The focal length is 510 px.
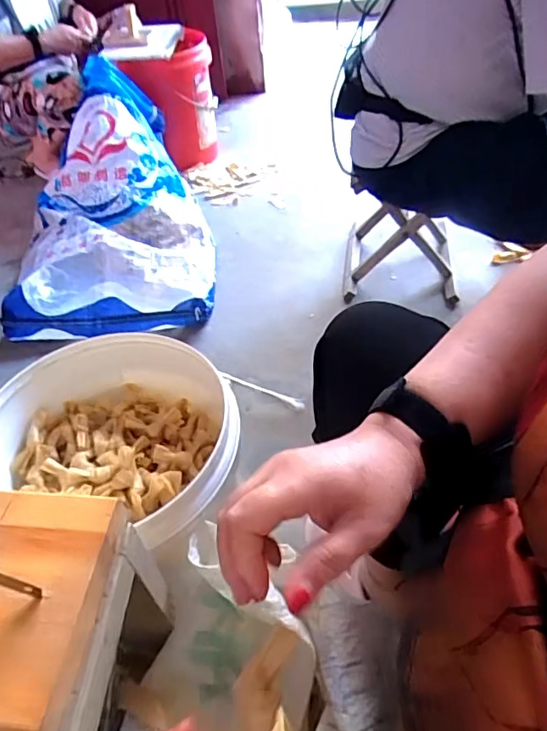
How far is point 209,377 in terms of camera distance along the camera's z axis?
2.178 feet

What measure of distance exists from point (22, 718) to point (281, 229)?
1.407 m

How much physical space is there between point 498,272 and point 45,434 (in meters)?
1.129

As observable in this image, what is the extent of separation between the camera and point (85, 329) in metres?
1.185

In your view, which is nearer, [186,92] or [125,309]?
[125,309]

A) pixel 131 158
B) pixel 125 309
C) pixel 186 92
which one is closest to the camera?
pixel 125 309

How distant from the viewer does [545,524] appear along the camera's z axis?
22.0cm

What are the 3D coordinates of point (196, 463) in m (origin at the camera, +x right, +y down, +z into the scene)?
(-0.096, 0.122, 0.646)

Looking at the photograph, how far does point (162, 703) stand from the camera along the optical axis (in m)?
0.503

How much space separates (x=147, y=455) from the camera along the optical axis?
669 mm

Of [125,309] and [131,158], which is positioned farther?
[131,158]

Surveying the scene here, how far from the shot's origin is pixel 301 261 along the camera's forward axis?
1.381 m

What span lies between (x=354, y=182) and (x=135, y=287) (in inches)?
21.04

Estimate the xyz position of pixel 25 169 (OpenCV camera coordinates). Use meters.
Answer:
(-0.862, -0.681, 1.794)

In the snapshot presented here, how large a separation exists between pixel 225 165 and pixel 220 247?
0.489 m

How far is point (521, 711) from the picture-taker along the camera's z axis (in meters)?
0.236

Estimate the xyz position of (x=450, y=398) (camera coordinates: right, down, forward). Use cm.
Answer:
(11.2, 2.1, 32.2)

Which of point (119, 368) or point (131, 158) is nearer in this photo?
point (119, 368)

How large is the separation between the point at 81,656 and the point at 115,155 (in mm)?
1314

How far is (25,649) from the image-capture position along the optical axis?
1.014ft

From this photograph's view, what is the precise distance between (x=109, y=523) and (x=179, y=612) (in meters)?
0.230

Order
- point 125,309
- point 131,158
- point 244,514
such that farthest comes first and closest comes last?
1. point 131,158
2. point 125,309
3. point 244,514

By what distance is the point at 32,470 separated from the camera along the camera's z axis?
2.132ft
